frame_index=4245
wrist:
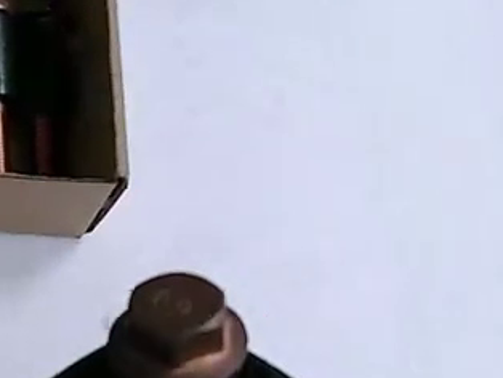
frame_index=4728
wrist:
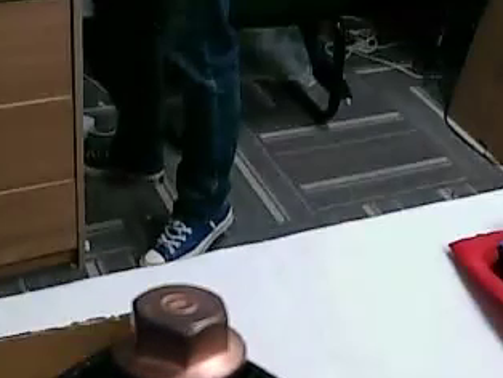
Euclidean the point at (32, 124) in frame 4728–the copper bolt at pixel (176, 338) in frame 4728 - 1320mm
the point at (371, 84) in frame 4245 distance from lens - 392mm
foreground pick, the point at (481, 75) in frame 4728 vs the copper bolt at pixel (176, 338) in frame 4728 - the copper bolt at pixel (176, 338) in frame 4728
